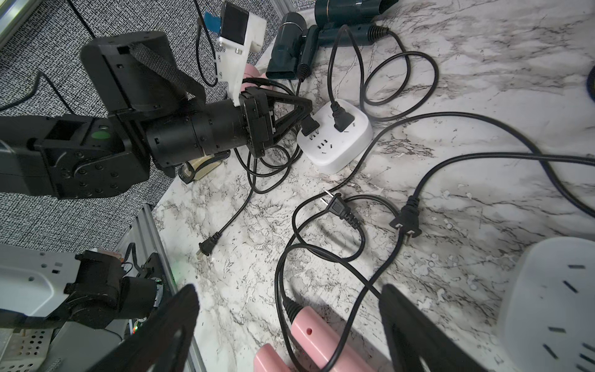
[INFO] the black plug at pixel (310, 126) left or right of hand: Right.
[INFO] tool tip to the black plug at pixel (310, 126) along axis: 0.24 m.
